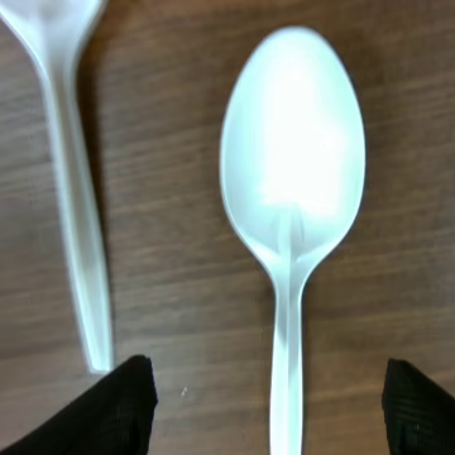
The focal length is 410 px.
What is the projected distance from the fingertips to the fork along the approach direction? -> Approx. 4.5 cm
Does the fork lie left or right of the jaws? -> Left
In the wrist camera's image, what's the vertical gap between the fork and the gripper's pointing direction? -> Up 7.5 cm
